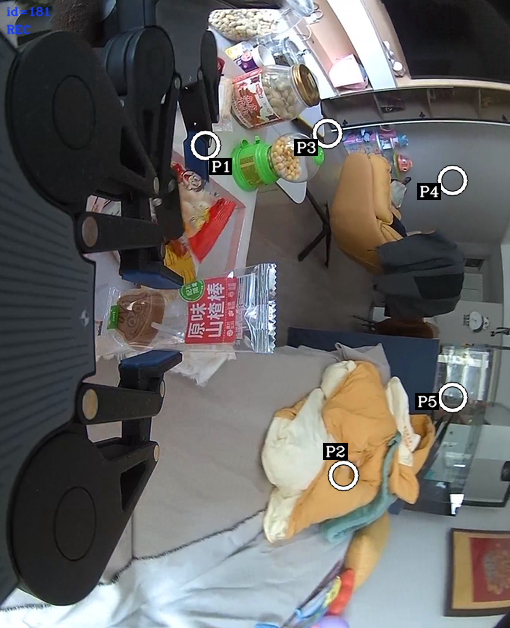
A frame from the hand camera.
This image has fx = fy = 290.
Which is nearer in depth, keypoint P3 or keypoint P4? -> keypoint P3
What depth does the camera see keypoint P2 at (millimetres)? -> 757
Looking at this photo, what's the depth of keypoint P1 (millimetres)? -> 198
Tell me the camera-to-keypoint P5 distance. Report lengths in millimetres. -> 1261
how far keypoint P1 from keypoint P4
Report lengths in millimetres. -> 3984
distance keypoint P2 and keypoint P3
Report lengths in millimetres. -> 2647
